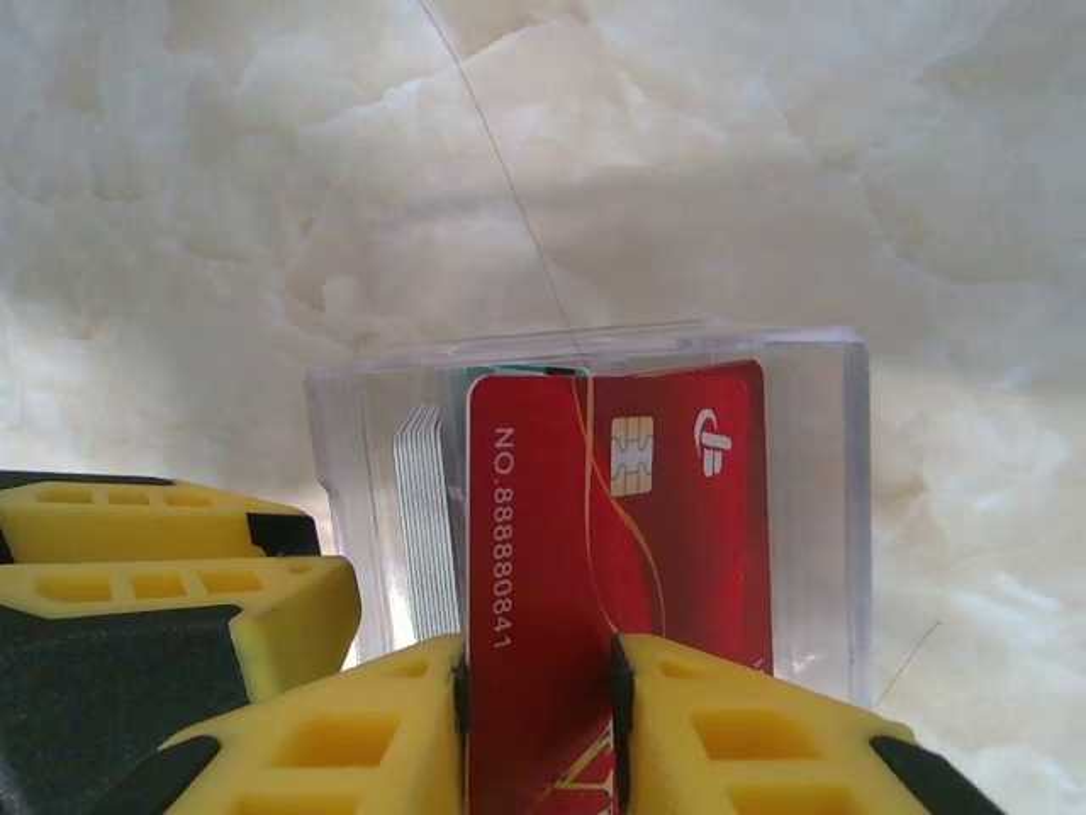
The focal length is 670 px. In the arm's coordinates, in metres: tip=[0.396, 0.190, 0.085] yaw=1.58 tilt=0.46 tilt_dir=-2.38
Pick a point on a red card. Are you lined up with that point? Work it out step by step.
Red card: pixel (635, 535)
Spot straight below the gripper: (547, 667)
Offset right in the picture ≈ 0.010 m
Offset up in the picture ≈ 0.018 m
Picture right, in the arm's axes = (cos(yaw), sin(yaw)) = (cos(1.58), sin(1.58)) = (-0.009, 1.000)
Picture up, in the arm's axes = (-sin(yaw), cos(yaw)) = (-1.000, -0.009)
Move = offset right × picture right + offset up × picture up = 0.010 × (-0.009, 1.000) + 0.018 × (-1.000, -0.009) = (-0.018, 0.010) m
Target = tip + move = (0.396, 0.190) + (-0.018, 0.010) = (0.378, 0.200) m
Distance to move = √((-0.018)² + 0.010²) = 0.021 m
Lined up (within 0.02 m)? 0.021 ≥ 0.02, so no
